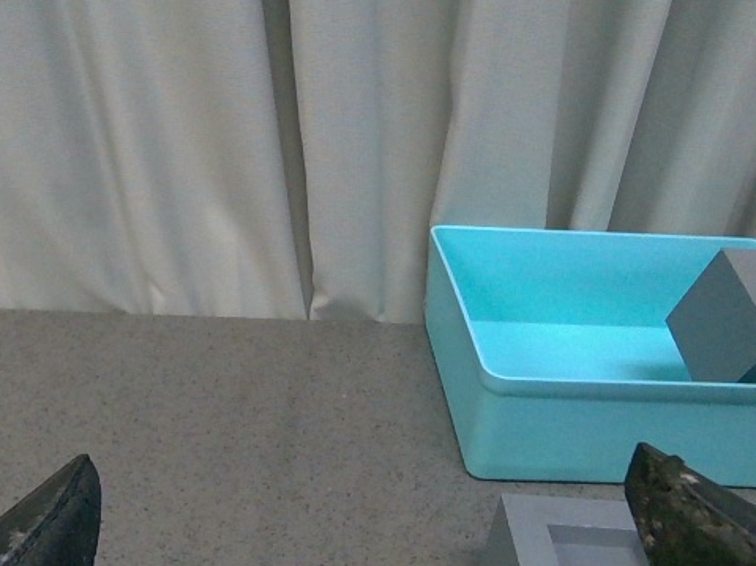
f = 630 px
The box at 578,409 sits 0.417 m from the camera.
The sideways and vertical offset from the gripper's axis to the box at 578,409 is 0.178 m to the right and 0.173 m down.
